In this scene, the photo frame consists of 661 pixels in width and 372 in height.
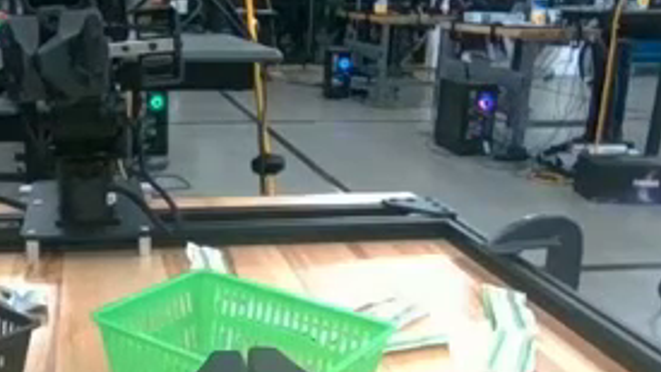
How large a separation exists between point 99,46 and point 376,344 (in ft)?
0.932

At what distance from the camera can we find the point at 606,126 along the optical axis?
469.7cm

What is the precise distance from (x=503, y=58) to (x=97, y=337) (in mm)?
4534

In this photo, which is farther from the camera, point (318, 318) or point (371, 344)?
point (318, 318)

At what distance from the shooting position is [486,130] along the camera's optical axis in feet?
16.033

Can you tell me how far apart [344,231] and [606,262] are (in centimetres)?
276.8

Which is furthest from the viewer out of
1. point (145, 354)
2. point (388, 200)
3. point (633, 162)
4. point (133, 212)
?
point (633, 162)

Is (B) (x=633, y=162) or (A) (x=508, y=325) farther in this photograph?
(B) (x=633, y=162)

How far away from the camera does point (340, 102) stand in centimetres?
549.0

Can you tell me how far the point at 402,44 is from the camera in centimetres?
520.2

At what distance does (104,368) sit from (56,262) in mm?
222

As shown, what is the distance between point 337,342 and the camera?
1.605 feet

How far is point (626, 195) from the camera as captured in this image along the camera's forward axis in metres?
4.272

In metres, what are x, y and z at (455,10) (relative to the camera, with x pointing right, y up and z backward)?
(0.678, 0.989, -4.752)

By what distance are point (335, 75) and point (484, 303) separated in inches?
180.09

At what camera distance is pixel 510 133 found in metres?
4.831

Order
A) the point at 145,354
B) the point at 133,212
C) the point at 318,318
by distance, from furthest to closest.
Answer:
1. the point at 133,212
2. the point at 318,318
3. the point at 145,354

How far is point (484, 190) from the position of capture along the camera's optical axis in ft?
13.621

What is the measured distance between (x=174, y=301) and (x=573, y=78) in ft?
15.375

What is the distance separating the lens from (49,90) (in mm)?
522

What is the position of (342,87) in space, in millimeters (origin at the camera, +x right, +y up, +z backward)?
(52, 628, -5209)

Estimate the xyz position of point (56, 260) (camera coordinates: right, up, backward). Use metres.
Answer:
(-0.254, -0.068, -0.692)

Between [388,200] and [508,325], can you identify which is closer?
[508,325]
